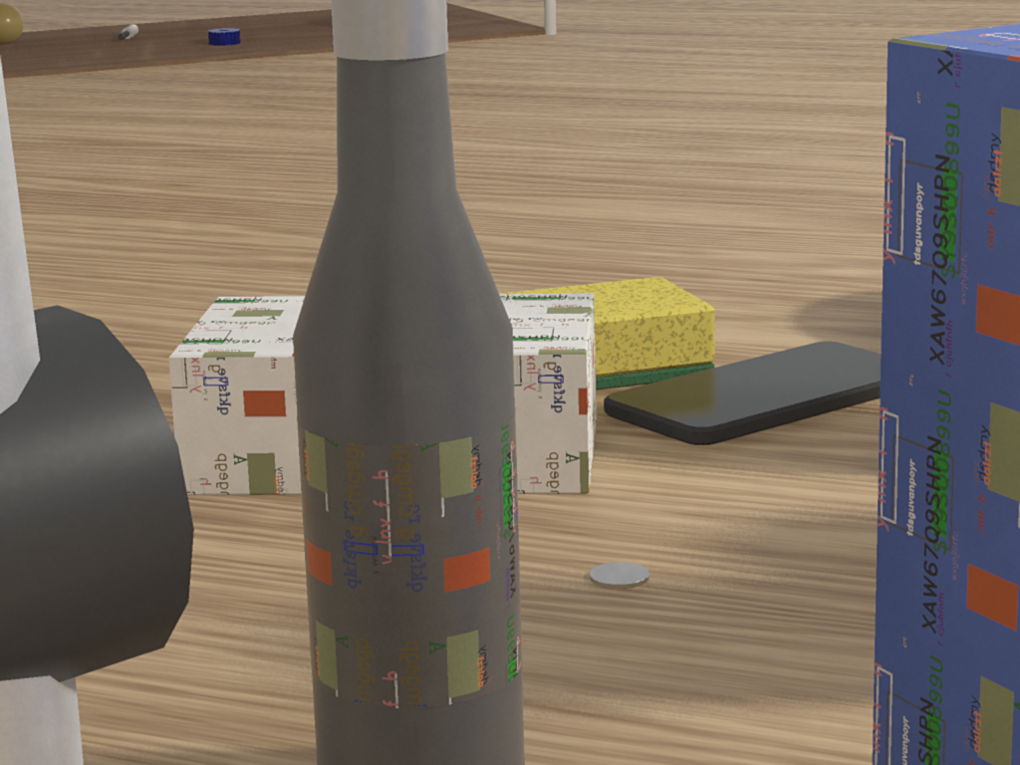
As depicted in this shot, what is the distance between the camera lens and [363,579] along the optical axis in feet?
1.911

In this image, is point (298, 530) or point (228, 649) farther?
point (298, 530)

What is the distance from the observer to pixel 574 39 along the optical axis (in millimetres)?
2242

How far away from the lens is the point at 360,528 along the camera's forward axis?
0.579 m

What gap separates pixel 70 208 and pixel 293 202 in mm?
151

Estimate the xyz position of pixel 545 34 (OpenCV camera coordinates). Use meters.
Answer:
(0.037, -0.366, 2.286)

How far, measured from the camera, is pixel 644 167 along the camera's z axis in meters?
1.550

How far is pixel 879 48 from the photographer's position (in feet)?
6.938

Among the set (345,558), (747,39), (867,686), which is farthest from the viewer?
(747,39)

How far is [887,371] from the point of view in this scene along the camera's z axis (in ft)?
1.699

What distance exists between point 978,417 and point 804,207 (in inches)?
36.33

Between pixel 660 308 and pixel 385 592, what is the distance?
463 millimetres

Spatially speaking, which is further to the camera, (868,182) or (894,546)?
(868,182)

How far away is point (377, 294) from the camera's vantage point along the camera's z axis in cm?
56.5

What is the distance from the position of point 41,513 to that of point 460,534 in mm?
190

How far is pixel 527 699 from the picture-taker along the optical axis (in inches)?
27.12

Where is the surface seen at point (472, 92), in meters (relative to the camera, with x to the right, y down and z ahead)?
(-0.033, -0.256, 1.915)
